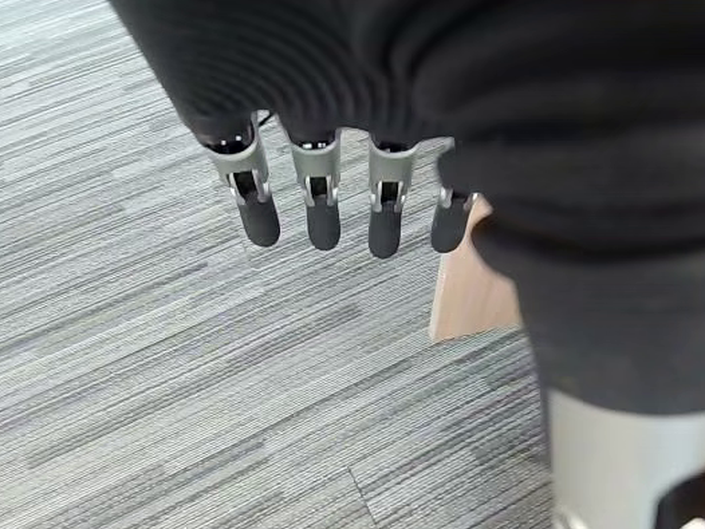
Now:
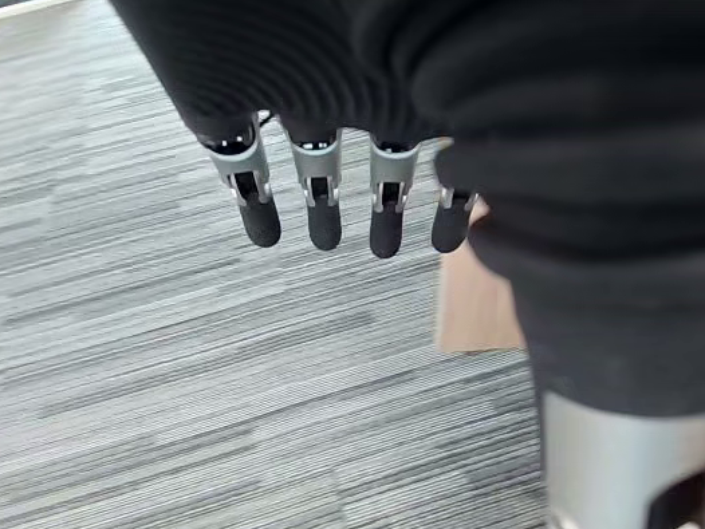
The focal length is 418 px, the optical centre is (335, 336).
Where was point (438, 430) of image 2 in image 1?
[441, 414]
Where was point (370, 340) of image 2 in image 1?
[360, 334]
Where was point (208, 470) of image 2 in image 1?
[227, 491]
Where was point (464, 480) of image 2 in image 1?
[471, 457]
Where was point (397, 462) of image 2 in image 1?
[409, 451]
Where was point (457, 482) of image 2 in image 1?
[466, 460]
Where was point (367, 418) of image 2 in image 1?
[374, 413]
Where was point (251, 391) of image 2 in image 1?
[252, 404]
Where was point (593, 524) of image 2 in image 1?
on the gripper
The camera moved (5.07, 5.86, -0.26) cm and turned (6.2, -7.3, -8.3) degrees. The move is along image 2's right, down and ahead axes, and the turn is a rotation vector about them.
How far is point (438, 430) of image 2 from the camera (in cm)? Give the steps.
Same point in image 1: (441, 414)
Lens distortion: small
Without the rotation = (441, 414) rotated by (-6.2, 7.3, 8.3) degrees = (487, 486)
Parallax in y = 486 - 430 = 56 px
Pixels from centre = 486 - 336 = 150 px
Depth = (focal length * move down - pixels from centre * move ahead) / parallax = (418 * 5.86 - 150 * (-0.26)) / 56 = (2449.48 - (-39)) / 56 = 2488.48 / 56 = 44.4 cm
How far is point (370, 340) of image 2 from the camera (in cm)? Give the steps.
Same point in image 1: (360, 334)
Lens distortion: small
Without the rotation = (360, 334) rotated by (-6.2, 7.3, 8.3) degrees = (411, 387)
Parallax in y = 387 - 340 = 47 px
Pixels from centre = 387 - 336 = 51 px
Depth = (focal length * move down - pixels from centre * move ahead) / parallax = (418 * 5.86 - 51 * (-0.26)) / 47 = (2449.48 - (-13.26)) / 47 = 2462.74 / 47 = 52.4 cm
